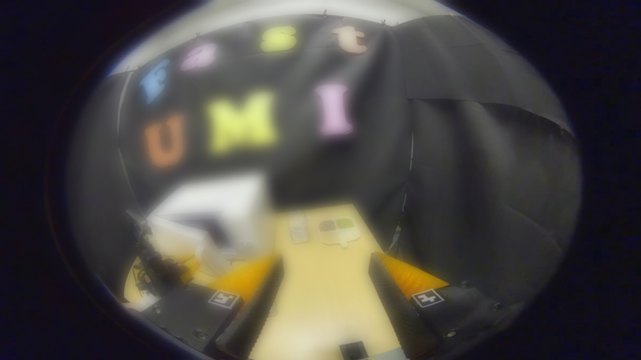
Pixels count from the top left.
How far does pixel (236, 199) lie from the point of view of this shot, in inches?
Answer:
Approximately 19 in.
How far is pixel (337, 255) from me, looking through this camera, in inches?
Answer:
Approximately 22 in.
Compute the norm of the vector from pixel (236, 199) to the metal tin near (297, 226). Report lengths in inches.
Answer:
Approximately 11 in.
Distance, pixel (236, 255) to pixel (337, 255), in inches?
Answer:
Approximately 15 in.
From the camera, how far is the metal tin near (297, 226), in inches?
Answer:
Approximately 25 in.
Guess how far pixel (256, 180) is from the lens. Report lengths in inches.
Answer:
Approximately 24 in.
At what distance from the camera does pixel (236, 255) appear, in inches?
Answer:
Approximately 20 in.
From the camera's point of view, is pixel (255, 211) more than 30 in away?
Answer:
Nope.
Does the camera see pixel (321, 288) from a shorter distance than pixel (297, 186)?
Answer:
Yep.
